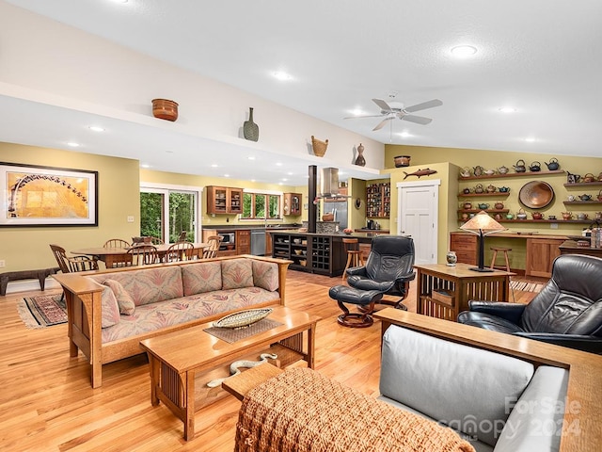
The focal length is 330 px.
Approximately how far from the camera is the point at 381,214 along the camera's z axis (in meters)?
9.45

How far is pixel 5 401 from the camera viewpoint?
88.2 inches

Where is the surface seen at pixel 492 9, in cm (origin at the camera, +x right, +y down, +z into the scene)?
(127, -143, 218)

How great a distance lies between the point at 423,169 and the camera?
25.2 feet

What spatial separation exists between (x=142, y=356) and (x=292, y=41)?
323cm

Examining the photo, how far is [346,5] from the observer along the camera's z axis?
241 centimetres

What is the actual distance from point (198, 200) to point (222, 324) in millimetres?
7429

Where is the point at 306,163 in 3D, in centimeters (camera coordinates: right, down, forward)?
(10, -126, 661)

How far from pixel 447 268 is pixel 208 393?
110 inches

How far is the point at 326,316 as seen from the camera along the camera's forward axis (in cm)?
411

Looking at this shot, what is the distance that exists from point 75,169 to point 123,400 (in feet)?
16.7

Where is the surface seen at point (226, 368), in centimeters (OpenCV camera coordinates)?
(-53, 101, 234)

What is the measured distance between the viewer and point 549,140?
214 inches

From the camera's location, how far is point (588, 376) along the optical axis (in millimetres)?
1137

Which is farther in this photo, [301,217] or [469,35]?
[301,217]

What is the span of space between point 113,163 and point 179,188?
100 inches

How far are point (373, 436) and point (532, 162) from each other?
832 centimetres

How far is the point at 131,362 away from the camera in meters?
2.86

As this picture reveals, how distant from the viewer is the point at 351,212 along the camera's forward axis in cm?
953

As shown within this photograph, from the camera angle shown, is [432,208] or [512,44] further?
[432,208]

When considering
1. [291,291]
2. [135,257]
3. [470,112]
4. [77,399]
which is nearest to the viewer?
[77,399]

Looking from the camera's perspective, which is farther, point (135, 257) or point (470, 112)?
point (135, 257)

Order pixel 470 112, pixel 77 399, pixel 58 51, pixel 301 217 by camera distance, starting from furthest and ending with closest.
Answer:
pixel 301 217
pixel 470 112
pixel 58 51
pixel 77 399
